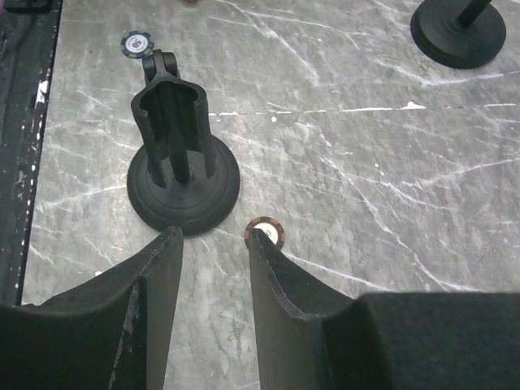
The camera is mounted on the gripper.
(1) Operator check: the poker chip at column 137, row 42 left or right of TCP?
Solution: Left.
(2) how far forward along the gripper's axis is the poker chip at column 137, row 42 relative to the finger tips
No need to be exact.
Solution: 0.33 m.
